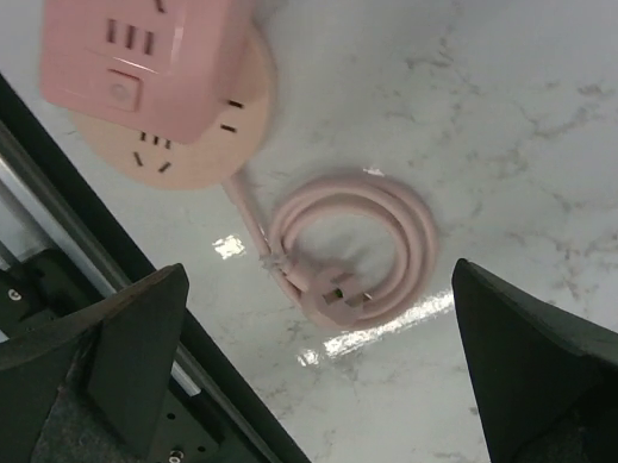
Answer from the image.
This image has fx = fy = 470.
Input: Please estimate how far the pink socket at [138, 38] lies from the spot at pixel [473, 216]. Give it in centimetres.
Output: 20.8 centimetres.
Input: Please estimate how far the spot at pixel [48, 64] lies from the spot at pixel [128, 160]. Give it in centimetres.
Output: 8.1 centimetres.
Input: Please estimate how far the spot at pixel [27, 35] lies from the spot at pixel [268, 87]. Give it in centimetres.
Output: 13.0 centimetres.
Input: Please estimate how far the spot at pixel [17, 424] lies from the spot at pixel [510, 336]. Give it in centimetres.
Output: 9.5 centimetres.
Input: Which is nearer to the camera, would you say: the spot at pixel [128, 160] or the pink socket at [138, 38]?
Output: The pink socket at [138, 38].
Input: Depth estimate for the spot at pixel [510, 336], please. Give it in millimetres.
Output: 104 millimetres.
